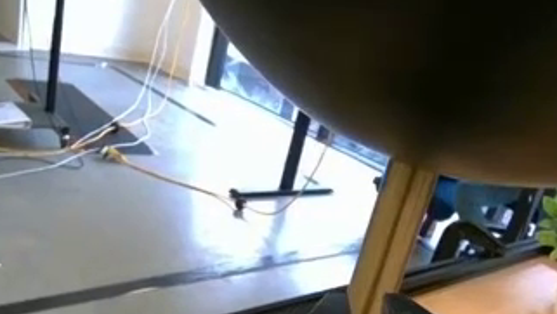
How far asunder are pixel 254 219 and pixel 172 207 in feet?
1.383

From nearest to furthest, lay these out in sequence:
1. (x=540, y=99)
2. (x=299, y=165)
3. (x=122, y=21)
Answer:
(x=540, y=99), (x=299, y=165), (x=122, y=21)

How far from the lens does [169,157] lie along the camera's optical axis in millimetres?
3484

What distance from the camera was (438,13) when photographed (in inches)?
2.99

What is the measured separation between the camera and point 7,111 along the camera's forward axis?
10.509ft

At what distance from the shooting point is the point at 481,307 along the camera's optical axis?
548 millimetres

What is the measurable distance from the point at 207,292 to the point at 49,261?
0.594m

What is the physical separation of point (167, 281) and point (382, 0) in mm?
2192

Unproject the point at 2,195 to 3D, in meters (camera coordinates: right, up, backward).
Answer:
(-1.211, -0.173, -2.527)

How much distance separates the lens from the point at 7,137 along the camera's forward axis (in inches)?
120.52

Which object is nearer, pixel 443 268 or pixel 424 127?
pixel 424 127

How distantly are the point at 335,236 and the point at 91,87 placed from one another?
2.410 metres

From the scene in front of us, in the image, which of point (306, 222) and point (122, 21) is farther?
point (122, 21)

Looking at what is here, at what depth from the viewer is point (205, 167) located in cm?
347.6

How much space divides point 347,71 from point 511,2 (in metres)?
0.028

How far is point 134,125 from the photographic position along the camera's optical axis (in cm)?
389.8

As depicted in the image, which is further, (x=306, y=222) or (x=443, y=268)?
(x=306, y=222)

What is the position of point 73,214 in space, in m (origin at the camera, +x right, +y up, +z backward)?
(-0.899, -0.257, -2.511)

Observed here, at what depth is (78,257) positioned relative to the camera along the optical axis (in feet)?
7.155

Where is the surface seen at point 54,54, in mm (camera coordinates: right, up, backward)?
(-1300, 586, -3428)

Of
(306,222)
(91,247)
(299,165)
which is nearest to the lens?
(91,247)

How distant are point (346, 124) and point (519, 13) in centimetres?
4.2

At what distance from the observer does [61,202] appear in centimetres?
258.9
